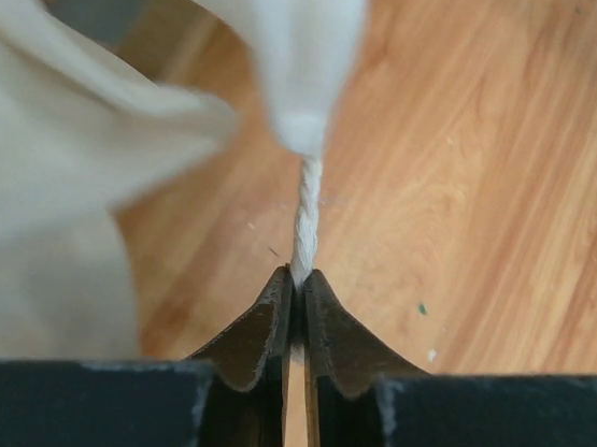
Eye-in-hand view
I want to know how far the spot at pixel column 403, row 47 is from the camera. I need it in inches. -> Maybe 10.6 inches.
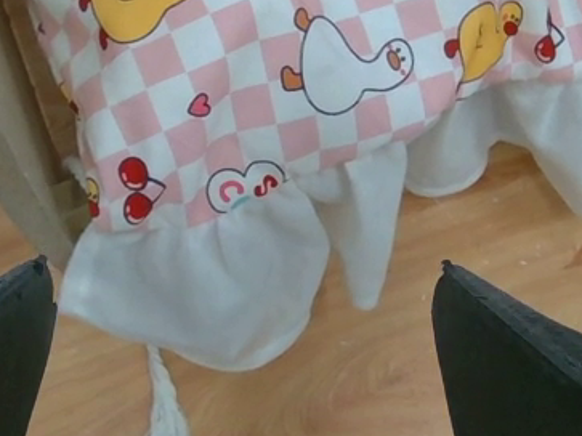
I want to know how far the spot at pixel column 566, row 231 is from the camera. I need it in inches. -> Maybe 16.9 inches.
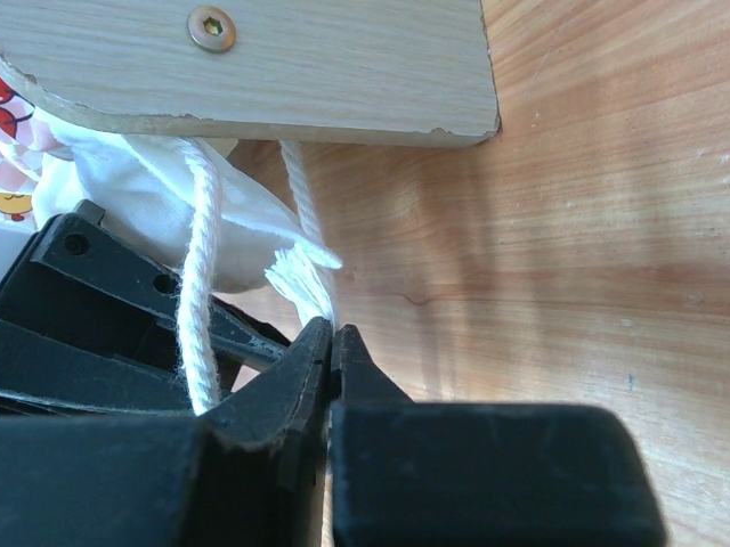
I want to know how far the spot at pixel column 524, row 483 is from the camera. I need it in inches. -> Maybe 1.2 inches.
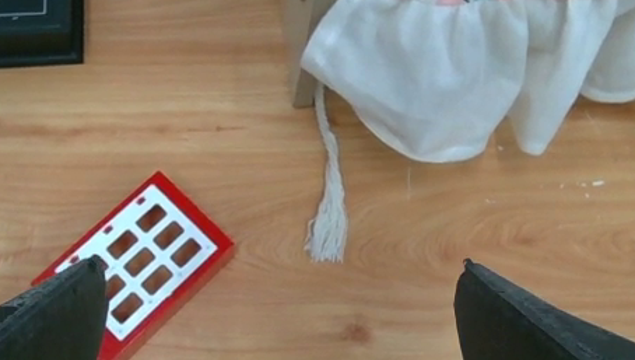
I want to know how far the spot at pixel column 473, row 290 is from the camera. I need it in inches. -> Maybe 5.4 inches.
